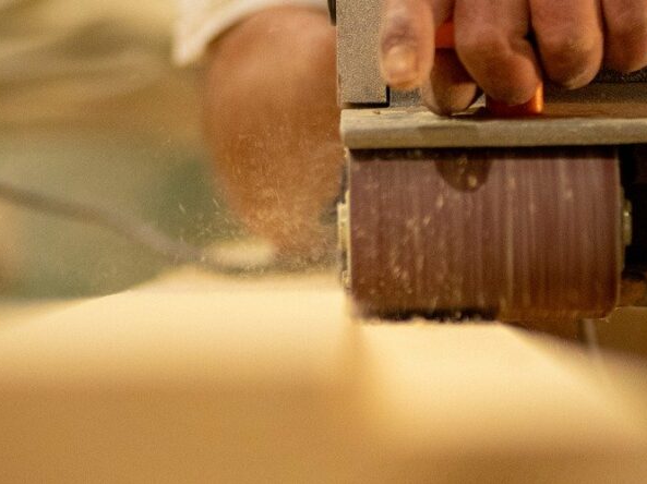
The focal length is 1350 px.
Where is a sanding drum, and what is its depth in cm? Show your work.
Location: (486, 231)
Endpoints: (346, 231), (622, 231)
Span in pixels = 622 − 346 = 276 px
Real span ≈ 7.6 cm
Depth = focal length × real span ÷ span in pixels = 1350 × 7.6 ÷ 276 = 37.2 cm
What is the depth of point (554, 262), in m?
0.371
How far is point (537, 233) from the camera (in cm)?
37.0
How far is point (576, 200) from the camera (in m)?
0.370
